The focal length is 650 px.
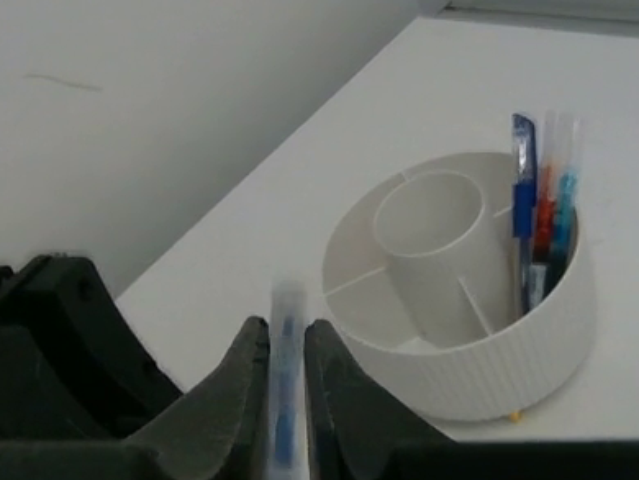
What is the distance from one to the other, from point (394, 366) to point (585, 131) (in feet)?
0.937

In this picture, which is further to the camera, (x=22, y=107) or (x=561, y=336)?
(x=22, y=107)

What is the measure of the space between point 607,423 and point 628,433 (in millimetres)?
11

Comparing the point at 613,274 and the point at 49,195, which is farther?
the point at 49,195

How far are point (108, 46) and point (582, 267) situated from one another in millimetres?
493

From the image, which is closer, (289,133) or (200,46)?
(200,46)

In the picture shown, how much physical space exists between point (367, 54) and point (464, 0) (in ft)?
0.437

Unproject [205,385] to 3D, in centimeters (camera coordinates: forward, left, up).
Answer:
(10.1, 1.8, -2.3)

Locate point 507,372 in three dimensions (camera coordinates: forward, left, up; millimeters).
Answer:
(326, -94, -66)

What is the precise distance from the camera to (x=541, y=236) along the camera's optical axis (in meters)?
0.348

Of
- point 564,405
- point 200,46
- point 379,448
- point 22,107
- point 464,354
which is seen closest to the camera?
point 379,448

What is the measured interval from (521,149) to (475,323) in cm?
9.7

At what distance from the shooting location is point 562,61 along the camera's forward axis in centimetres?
58.0

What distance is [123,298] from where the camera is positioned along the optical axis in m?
0.611

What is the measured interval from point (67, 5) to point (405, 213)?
0.409 m

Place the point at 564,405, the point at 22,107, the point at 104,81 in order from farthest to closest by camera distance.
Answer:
1. the point at 104,81
2. the point at 22,107
3. the point at 564,405

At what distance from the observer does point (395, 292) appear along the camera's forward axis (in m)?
0.374

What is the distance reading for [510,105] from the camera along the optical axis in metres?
0.567

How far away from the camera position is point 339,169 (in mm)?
606

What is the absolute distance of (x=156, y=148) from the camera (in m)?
0.688

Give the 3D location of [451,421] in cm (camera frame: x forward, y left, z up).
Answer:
(38.8, -7.9, -10.9)

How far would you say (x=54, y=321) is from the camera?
17.4 centimetres

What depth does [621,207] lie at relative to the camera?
44.5cm
